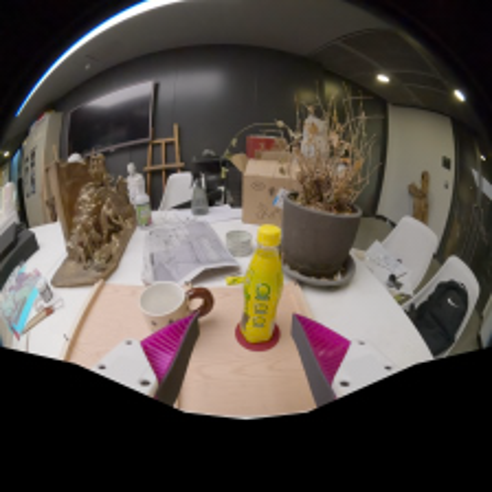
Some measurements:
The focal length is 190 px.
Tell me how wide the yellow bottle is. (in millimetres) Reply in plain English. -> Edge to edge, the yellow bottle spans 54 mm.
